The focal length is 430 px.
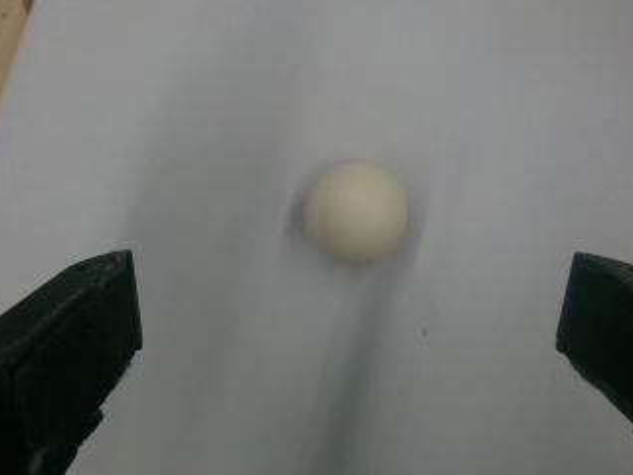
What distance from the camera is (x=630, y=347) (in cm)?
7.4

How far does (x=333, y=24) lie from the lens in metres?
0.215

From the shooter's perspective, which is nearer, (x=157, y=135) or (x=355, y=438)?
(x=355, y=438)

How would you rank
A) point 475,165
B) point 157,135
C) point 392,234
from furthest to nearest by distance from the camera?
point 157,135
point 475,165
point 392,234

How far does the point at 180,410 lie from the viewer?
0.199 meters

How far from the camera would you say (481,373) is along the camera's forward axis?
0.178 m

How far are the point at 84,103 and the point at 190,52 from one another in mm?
67

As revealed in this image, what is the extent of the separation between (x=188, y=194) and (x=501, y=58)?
0.530 ft

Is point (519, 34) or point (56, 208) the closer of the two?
point (519, 34)

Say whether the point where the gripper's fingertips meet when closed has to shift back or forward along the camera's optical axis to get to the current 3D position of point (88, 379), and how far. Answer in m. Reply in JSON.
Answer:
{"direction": "back", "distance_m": 0.044}

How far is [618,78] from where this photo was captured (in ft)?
0.609

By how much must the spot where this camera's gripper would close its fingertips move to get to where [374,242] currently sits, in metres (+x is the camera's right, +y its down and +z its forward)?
(0.014, -0.006, 0.048)

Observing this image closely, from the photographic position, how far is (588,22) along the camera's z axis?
0.191 metres

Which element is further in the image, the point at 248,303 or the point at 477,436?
the point at 248,303

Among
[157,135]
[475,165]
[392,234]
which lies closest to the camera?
[392,234]

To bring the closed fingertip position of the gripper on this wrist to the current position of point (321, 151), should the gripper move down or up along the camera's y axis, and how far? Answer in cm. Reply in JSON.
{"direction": "up", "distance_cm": 4.9}

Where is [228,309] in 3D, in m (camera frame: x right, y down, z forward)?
(-0.042, 0.034, 0.202)

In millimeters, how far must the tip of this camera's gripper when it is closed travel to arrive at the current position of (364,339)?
85

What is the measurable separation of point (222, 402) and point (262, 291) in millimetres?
54

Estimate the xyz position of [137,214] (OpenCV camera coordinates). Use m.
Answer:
(-0.092, -0.012, 0.219)

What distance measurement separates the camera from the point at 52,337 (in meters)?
0.061

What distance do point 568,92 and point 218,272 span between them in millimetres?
178

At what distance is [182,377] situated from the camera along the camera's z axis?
0.663ft

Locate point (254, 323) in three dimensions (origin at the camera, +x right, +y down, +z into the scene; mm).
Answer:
(-29, 40, 199)

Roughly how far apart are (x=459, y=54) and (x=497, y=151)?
0.050m

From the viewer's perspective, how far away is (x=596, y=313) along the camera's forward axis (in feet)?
0.264

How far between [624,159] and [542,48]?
0.198ft
